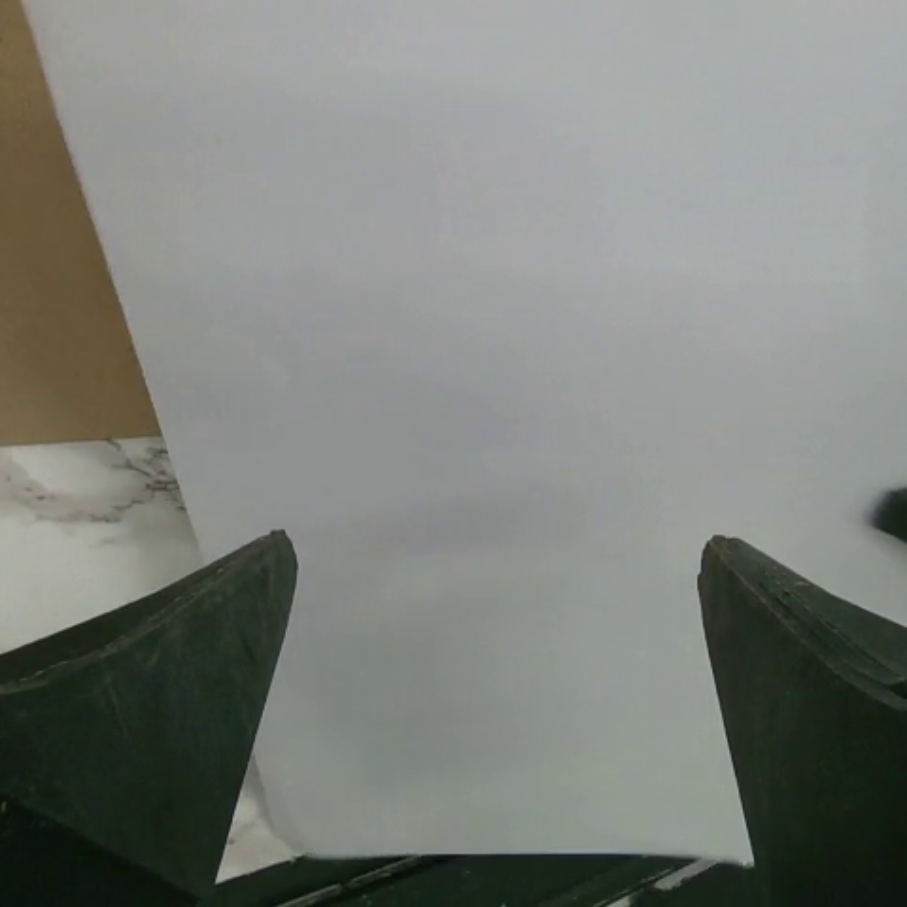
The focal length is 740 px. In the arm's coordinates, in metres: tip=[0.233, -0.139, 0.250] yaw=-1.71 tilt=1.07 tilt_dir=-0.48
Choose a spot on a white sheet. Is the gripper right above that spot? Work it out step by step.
White sheet: pixel (584, 378)
Where the gripper would land: (318, 547)
Error right in the picture ~ 0.061 m
Error up in the picture ~ 0.053 m
Picture right, in the arm's axes = (cos(yaw), sin(yaw)) = (cos(-1.71), sin(-1.71)) = (-0.139, -0.990)
Picture up, in the arm's axes = (-sin(yaw), cos(yaw)) = (0.990, -0.139)
Move = error right * picture right + error up * picture up = 0.061 * (-0.139, -0.990) + 0.053 * (0.990, -0.139) = (0.044, -0.068) m
New position = tip + move = (0.233, -0.139) + (0.044, -0.068) = (0.277, -0.207) m
Distance to move = sqrt(0.044**2 + (-0.068)**2) = 0.081 m
Lined up (within 0.02 m)? 0.081 >= 0.02, so no
